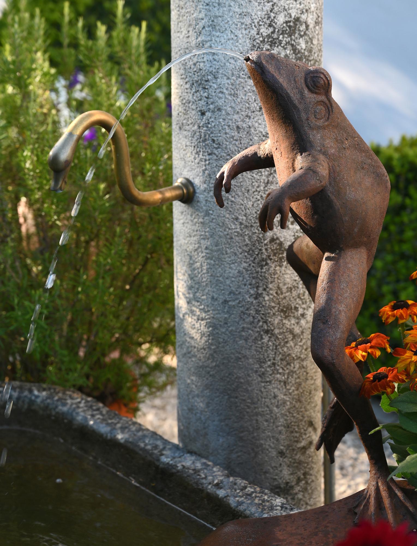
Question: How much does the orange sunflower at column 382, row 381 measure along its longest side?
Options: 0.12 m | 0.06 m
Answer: 0.06 m

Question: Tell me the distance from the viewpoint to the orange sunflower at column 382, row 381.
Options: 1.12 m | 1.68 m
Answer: 1.12 m

